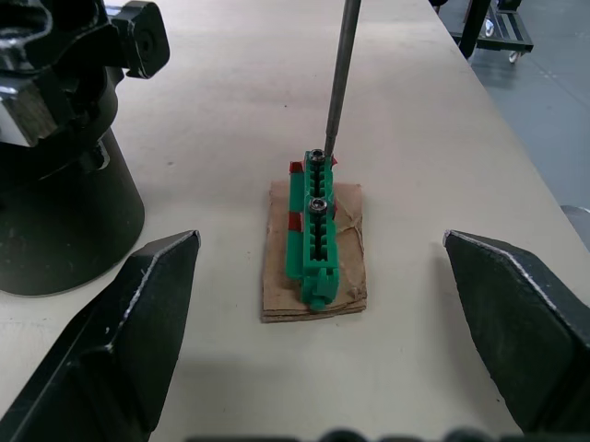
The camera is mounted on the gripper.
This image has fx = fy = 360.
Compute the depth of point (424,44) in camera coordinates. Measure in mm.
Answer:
209 millimetres
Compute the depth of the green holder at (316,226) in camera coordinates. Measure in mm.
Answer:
97 millimetres
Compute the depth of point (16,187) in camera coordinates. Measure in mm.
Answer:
70 millimetres
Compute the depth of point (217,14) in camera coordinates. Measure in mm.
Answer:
233 millimetres
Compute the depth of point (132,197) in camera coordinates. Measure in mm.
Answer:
107 millimetres
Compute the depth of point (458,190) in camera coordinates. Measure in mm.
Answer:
126 millimetres
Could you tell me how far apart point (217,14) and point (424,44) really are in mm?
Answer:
132 millimetres
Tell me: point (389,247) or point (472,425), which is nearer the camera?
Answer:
point (472,425)
